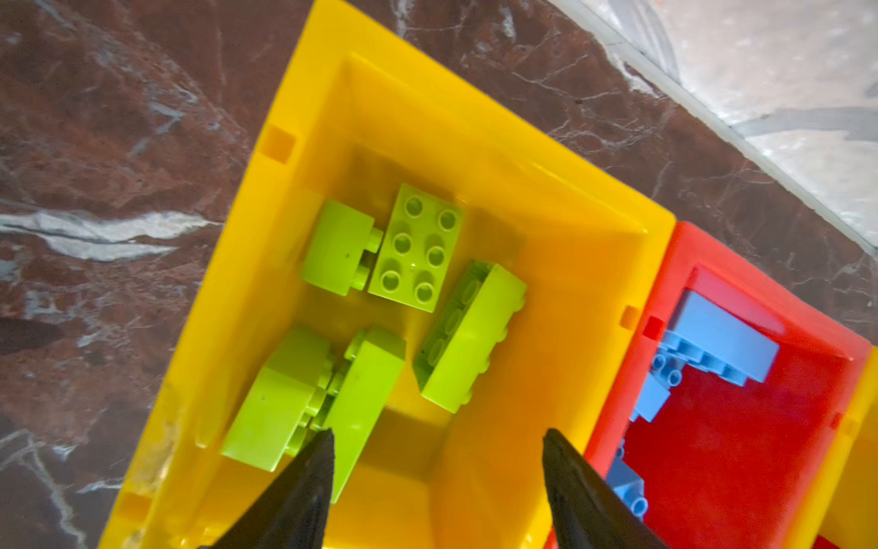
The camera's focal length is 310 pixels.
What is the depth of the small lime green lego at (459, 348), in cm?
13.1
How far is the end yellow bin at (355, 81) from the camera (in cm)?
8.9
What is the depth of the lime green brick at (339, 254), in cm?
11.8
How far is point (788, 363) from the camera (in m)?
0.147
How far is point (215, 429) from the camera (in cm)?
9.9
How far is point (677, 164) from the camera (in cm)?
19.1
